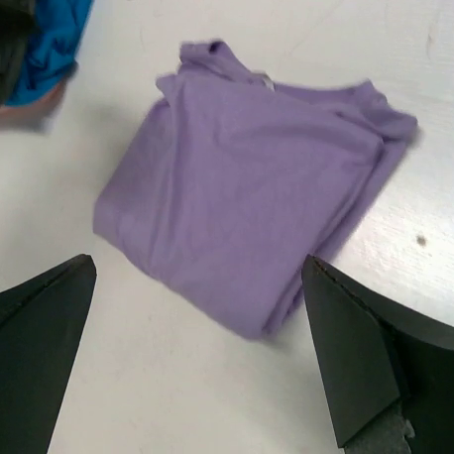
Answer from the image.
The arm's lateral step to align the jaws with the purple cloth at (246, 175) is 1.3 in to the right.
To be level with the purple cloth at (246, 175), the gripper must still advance 6.4 in.
